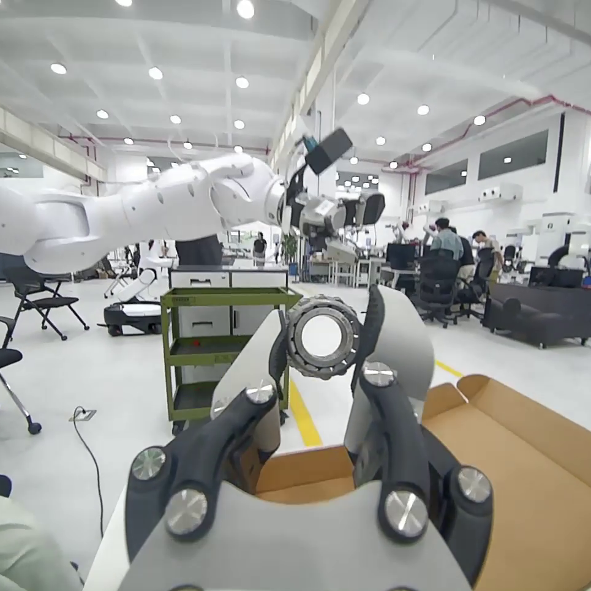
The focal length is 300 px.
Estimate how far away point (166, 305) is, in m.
1.393
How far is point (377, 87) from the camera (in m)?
4.848
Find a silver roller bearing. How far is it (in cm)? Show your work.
Position in the image: (326, 367)
Edges: (323, 296), (323, 379)
Size in the image = 379 - 296 = 83 px
Real size ≈ 3.4 cm
Depth = focal length · real size / size in the image = 300 · 3.4 / 83 = 12.3 cm
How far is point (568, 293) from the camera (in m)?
2.690
